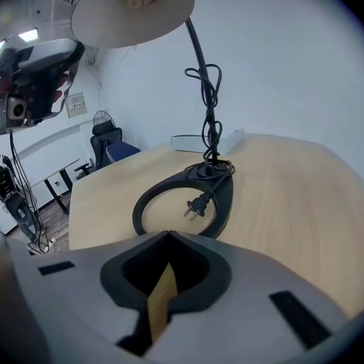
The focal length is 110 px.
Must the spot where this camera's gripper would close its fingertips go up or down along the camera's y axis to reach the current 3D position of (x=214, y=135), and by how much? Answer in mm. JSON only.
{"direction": "up", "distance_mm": 134}

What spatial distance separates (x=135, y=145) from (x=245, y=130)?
1.723 meters

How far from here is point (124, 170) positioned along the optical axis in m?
0.368

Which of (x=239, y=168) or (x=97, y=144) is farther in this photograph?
(x=97, y=144)

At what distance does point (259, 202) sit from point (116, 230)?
235 millimetres

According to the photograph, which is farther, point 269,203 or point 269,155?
point 269,155

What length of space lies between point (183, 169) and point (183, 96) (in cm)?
92.9

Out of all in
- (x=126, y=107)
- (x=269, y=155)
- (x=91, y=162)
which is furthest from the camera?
(x=91, y=162)

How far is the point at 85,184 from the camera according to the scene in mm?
315

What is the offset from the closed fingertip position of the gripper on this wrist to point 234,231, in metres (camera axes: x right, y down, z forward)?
(0.085, 0.013, 0.018)

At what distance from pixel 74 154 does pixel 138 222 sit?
115.11 inches

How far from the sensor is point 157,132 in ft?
4.240

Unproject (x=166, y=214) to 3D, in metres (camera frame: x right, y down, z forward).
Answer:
(-0.024, 0.052, 0.166)

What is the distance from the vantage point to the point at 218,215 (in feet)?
0.453

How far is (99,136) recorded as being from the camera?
1.147 meters

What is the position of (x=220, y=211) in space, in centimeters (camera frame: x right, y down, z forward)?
(5.4, 4.1, 14.3)

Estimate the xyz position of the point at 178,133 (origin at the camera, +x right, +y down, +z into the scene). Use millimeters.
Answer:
(-37, -520, 1105)

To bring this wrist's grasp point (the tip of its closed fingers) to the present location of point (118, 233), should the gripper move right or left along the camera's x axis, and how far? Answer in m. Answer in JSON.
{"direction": "left", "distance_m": 0.079}

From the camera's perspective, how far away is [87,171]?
1.071 m

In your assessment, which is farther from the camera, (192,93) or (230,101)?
(192,93)

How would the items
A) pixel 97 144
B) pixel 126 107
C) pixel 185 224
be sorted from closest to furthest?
pixel 185 224, pixel 97 144, pixel 126 107

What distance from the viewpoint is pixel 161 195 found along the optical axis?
0.683 feet

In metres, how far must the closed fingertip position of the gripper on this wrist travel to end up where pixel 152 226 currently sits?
0.052

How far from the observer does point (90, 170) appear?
2.061 metres

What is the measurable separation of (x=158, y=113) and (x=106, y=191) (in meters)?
1.210

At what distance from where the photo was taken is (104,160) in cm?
111.8

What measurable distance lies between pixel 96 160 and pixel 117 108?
1.225m
